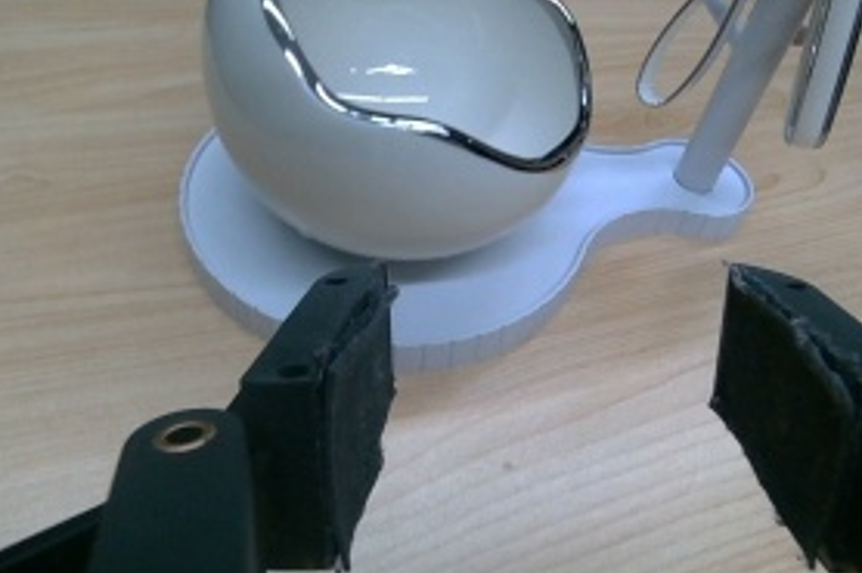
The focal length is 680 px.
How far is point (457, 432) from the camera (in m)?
0.229
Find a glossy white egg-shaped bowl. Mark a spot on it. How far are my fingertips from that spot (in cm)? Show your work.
Where the fingertips would meet: pixel (550, 320), depth ≈ 11.4 cm
Glossy white egg-shaped bowl: pixel (398, 66), depth ≈ 27.7 cm
Forward = object depth − fingertip depth = 27.7 − 11.4 = 16.3 cm
Right of the fingertips ≈ -4.9 cm
Down from the fingertips ≈ -9.4 cm
Distance = √(forward² + right² + down²) = √(16.3² + (-4.9)² + (-9.4)²) = 19.4 cm
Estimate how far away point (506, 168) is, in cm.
20.7
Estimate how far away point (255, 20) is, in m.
0.184
